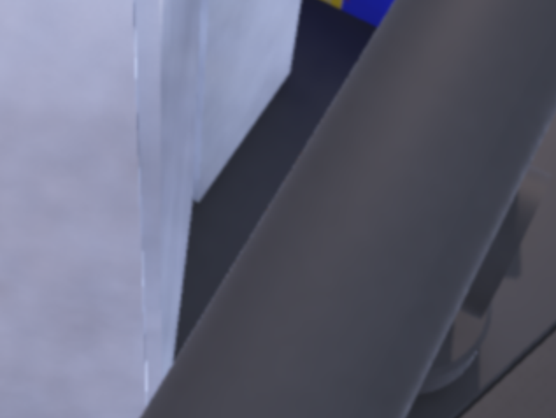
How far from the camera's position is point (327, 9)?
927 millimetres

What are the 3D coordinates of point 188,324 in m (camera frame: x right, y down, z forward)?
(-0.064, 0.082, 0.751)

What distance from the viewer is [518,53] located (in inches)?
14.85

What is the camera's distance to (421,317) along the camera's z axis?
0.34 m

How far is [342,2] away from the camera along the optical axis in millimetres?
921

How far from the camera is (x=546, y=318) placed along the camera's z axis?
0.78 meters

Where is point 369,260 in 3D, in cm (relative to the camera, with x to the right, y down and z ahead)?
(2.8, 1.6, 33.2)

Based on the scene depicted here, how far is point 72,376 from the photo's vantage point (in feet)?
1.94

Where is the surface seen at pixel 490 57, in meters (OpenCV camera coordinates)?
(0.072, -0.052, 0.371)

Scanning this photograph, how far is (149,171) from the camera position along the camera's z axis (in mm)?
423

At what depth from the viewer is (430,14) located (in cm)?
38.3

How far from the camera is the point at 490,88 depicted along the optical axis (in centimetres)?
36.8
